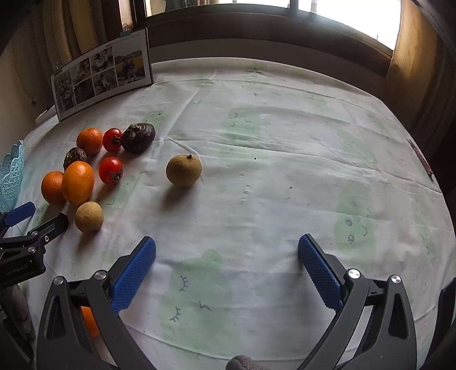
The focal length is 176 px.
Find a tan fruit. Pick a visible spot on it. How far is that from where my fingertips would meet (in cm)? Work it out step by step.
Where the fingertips would meet: at (228, 235), depth ~ 12.9 cm
Tan fruit: at (184, 170), depth ~ 12.9 cm
Forward = object depth - fingertip depth = 12.9 - 12.9 = 0.0 cm
Right of the fingertips ~ -3.3 cm
Down from the fingertips ~ -4.9 cm
Distance = sqrt(forward**2 + right**2 + down**2) = sqrt(0.0**2 + (-3.3)**2 + (-4.9)**2) = 5.9 cm
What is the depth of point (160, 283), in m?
0.097
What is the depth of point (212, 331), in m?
0.078
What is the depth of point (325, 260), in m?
0.075
